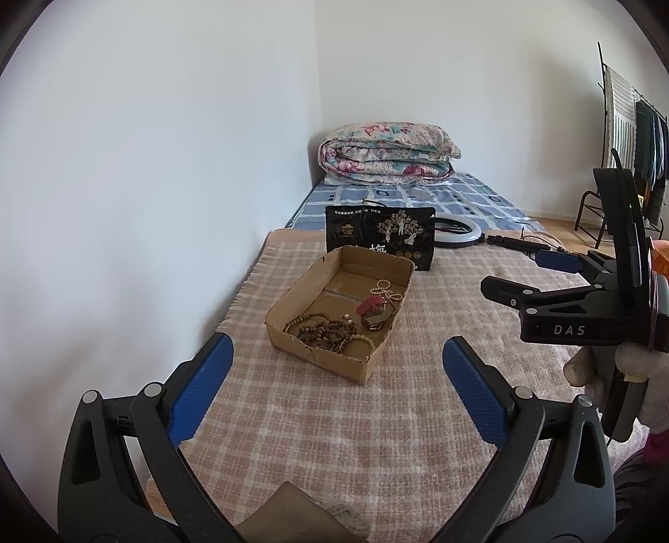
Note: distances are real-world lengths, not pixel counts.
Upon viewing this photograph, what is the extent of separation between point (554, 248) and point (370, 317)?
27.31 inches

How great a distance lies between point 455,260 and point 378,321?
301mm

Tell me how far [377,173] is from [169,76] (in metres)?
1.118

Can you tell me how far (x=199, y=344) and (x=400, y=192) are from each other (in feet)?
3.399

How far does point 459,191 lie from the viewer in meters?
1.176

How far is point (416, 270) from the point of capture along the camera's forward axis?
22.42 inches

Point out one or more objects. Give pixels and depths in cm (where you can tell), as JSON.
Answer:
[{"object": "shallow cardboard box", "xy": [293, 311], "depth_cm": 43.3}, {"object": "pale bead bracelet", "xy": [385, 288]}, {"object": "black printed pouch", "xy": [381, 242], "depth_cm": 55.2}]

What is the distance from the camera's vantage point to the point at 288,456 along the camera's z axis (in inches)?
9.62

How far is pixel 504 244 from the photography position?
631mm

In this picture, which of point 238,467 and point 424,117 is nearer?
point 238,467

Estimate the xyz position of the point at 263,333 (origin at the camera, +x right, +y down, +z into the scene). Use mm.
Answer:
(-123, 120, 424)

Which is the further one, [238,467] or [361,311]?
[361,311]

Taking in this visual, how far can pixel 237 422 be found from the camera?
0.928 feet

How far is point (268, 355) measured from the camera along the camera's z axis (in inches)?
15.06

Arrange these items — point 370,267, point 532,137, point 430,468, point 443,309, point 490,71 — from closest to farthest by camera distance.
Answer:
1. point 430,468
2. point 443,309
3. point 370,267
4. point 490,71
5. point 532,137

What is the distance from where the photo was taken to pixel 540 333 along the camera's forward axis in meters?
0.103

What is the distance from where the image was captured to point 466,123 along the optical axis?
145.3cm

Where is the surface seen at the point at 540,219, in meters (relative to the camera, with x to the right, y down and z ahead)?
(1.762, -0.382, 1.671)
